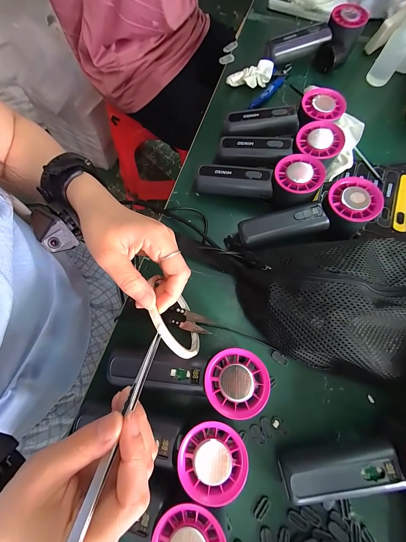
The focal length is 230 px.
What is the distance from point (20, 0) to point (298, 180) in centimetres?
115.7

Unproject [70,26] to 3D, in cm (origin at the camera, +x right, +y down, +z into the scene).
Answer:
(-28.7, -53.1, 49.7)

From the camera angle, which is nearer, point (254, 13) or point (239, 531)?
point (239, 531)

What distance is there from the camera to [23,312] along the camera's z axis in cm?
19.3

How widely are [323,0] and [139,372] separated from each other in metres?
0.732

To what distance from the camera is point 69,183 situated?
0.216 m

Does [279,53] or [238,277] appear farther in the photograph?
[279,53]

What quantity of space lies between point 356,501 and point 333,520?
0.097ft

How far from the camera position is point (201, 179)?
11.84 inches

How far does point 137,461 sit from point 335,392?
0.224 metres

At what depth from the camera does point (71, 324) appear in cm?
30.5

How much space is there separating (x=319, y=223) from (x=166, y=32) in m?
0.576

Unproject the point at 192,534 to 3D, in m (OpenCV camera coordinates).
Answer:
(-0.008, 0.199, 0.173)

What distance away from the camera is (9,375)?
196mm

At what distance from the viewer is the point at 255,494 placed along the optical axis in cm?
22.4

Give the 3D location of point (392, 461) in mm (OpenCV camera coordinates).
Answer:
(166, 167, 201)

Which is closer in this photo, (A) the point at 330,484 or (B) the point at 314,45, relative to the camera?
(A) the point at 330,484

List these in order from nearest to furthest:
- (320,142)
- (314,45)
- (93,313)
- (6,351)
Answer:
1. (6,351)
2. (320,142)
3. (93,313)
4. (314,45)

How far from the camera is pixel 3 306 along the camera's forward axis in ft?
0.537

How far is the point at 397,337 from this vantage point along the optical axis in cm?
23.5

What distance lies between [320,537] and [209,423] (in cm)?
15.4

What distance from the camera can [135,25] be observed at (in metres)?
0.469

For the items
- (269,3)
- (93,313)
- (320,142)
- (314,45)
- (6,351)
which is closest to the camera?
(6,351)
